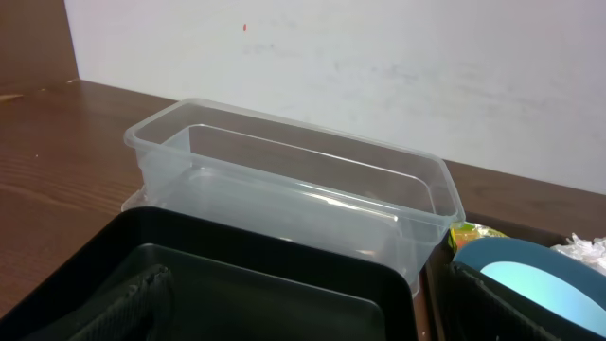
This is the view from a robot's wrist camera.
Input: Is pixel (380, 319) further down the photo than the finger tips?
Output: Yes.
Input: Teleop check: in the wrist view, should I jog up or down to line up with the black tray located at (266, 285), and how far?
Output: Go 0.15 metres down.
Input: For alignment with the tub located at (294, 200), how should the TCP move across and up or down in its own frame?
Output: You'd move 0.01 metres left and 0.07 metres down.
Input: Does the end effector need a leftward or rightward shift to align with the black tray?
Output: Going by the photo, left.
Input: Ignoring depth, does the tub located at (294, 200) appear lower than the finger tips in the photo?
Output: No.
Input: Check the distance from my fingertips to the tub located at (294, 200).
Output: 0.18 metres in a straight line.
